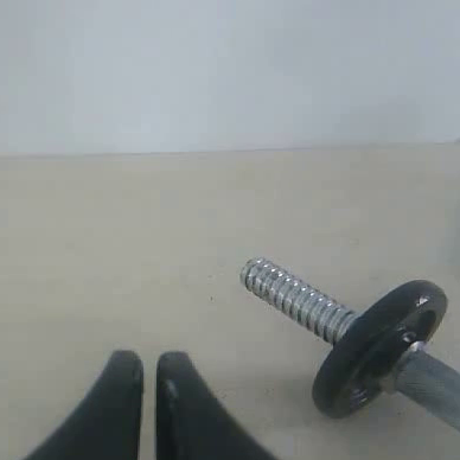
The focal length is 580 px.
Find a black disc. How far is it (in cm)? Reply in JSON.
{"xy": [406, 317], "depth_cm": 30.3}
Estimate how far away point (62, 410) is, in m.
0.358
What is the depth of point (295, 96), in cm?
64.5
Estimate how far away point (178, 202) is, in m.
0.582
